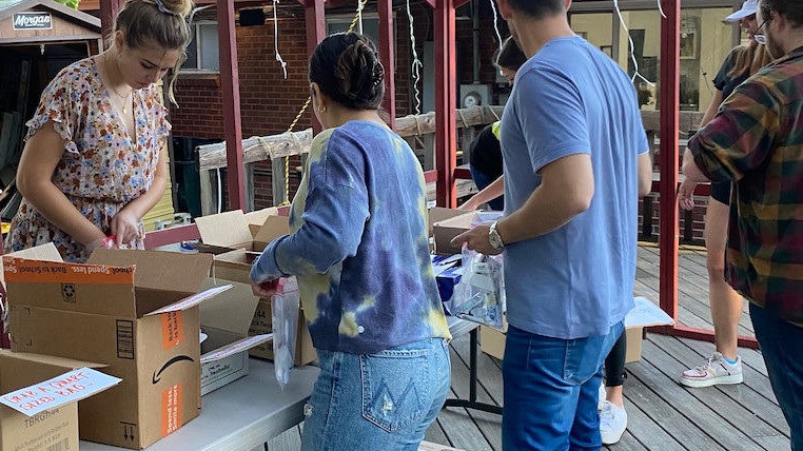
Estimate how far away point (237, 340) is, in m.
2.15
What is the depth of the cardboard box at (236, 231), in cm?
259.2
